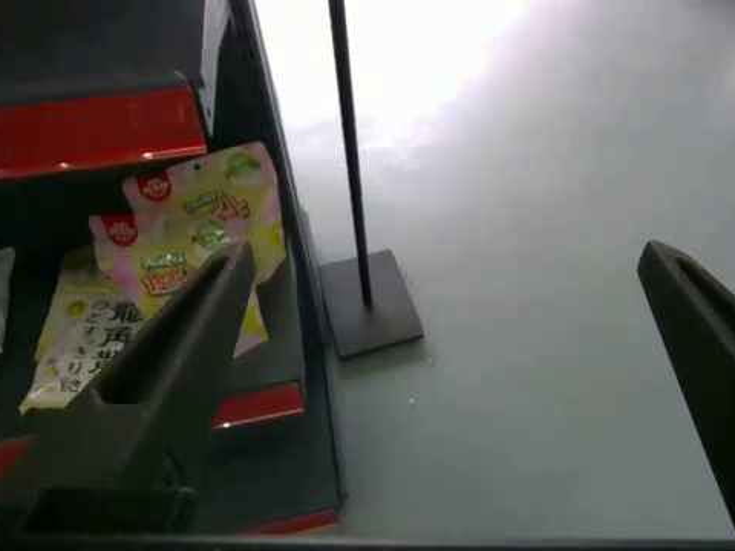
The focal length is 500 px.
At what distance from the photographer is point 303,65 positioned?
1.87 metres

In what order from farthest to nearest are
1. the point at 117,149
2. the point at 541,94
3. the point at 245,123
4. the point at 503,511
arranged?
the point at 541,94 → the point at 503,511 → the point at 245,123 → the point at 117,149

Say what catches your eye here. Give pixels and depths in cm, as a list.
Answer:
- snack bags (193, 245): 57.2 cm

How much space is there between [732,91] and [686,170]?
511 millimetres

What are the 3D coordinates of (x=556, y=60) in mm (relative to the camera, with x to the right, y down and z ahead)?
(712, -807, 1837)

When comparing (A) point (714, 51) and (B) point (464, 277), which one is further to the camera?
(A) point (714, 51)

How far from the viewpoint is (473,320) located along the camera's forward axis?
4.112 feet

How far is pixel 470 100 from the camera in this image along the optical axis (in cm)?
172.4

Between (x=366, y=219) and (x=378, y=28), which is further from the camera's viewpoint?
(x=378, y=28)

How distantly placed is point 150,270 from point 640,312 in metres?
1.15

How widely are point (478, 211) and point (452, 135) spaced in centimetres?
33.1

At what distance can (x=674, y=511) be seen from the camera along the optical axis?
3.200 feet

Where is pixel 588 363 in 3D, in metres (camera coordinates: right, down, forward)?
(0.533, 0.213, 1.171)

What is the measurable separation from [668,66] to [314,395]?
1.79 meters

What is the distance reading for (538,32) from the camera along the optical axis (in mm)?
1938

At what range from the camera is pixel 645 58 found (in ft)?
6.03

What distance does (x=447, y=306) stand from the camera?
4.198ft

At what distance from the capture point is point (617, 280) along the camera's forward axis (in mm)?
1300
